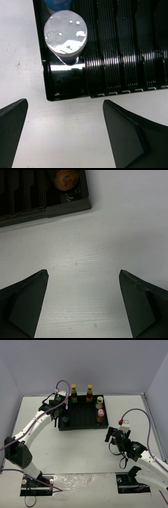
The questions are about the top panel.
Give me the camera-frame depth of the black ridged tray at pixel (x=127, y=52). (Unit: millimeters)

Relative to the camera, the black ridged tray at pixel (x=127, y=52) sits at a depth of 313 mm.

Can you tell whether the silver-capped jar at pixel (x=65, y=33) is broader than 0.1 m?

no

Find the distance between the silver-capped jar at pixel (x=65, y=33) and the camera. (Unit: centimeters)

The silver-capped jar at pixel (x=65, y=33) lies at roughly 16.7 cm from the camera.

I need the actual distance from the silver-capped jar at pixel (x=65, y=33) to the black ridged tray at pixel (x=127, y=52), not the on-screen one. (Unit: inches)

The segment joining the silver-capped jar at pixel (x=65, y=33) and the black ridged tray at pixel (x=127, y=52) has a length of 7.9 in.

